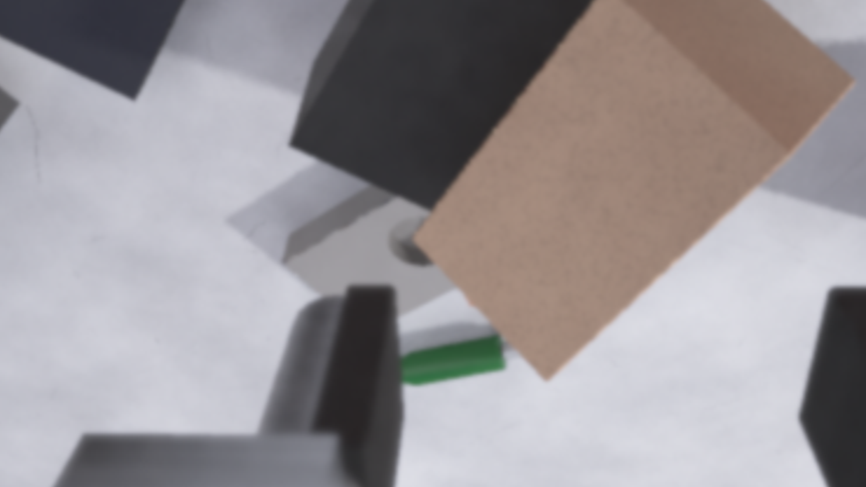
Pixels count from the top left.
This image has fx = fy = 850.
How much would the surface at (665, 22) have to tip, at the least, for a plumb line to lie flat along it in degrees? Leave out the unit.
1
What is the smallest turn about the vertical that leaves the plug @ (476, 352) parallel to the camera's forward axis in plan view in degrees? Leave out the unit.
68
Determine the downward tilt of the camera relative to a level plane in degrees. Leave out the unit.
47
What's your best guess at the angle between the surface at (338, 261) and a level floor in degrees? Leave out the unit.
0
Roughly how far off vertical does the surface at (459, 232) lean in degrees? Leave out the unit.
54
